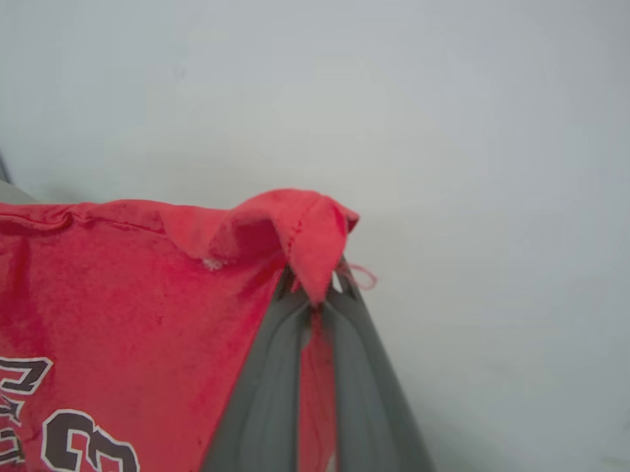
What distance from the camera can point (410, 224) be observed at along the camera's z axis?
373mm

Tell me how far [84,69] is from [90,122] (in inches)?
3.54

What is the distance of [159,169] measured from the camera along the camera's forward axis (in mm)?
514

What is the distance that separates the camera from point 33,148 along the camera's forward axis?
2.182 feet

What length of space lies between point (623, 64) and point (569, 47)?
41 millimetres

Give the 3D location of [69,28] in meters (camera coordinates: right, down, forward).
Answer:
(-0.377, -0.318, 0.464)

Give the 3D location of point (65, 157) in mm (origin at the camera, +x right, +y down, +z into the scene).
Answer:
(-500, -159, 622)

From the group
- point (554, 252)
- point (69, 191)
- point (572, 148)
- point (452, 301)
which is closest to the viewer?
point (572, 148)

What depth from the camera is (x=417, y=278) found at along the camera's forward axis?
0.402 m

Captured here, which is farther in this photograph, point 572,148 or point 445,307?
point 445,307

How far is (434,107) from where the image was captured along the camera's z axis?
30.8cm

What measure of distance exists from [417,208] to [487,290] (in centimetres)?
12.5

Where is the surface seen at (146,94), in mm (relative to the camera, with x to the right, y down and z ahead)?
(-247, -207, 456)

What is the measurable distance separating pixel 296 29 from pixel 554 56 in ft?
0.787

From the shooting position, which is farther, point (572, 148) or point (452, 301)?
point (452, 301)

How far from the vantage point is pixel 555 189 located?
294 mm

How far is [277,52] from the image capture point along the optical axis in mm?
350

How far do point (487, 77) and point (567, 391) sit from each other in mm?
380

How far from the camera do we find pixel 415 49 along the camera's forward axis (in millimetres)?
293

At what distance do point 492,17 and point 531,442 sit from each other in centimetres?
53.3

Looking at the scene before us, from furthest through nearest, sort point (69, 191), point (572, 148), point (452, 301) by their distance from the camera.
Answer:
point (69, 191), point (452, 301), point (572, 148)

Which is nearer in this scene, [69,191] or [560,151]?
[560,151]

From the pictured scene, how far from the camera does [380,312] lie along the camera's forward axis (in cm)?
45.2
